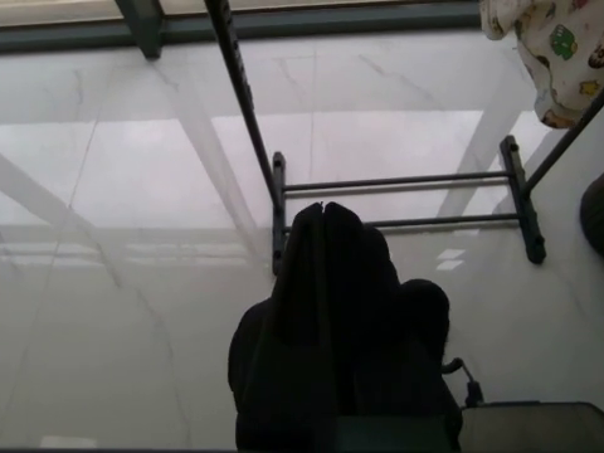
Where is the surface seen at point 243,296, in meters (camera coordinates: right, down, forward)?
(-0.169, 0.199, 1.148)

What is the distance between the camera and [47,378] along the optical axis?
3.549 feet

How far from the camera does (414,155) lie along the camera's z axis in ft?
4.28

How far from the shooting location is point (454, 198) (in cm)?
123.0

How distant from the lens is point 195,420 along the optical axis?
3.351 ft

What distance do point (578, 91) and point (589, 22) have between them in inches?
3.18

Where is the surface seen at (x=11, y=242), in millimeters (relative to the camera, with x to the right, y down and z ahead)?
(-929, 51, 1261)

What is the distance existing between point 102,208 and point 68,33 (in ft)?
2.53

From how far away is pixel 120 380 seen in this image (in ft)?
3.51

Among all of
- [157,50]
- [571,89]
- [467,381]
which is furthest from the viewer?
[157,50]

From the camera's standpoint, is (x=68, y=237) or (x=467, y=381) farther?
(x=68, y=237)

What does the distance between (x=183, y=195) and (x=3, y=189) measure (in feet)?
2.10

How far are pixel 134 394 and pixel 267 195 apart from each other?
67.2cm

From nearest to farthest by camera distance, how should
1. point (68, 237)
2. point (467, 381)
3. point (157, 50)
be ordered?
point (467, 381)
point (68, 237)
point (157, 50)

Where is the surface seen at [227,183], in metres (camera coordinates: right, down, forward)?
(-0.245, -0.137, 1.306)

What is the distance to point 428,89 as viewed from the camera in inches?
55.43

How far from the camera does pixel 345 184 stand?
4.114 ft

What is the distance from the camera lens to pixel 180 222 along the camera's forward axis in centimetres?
125.9

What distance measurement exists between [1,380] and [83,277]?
34.0 cm

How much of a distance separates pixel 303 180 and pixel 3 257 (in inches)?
38.38

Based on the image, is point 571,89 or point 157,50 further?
point 157,50

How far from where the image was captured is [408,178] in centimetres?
124.5
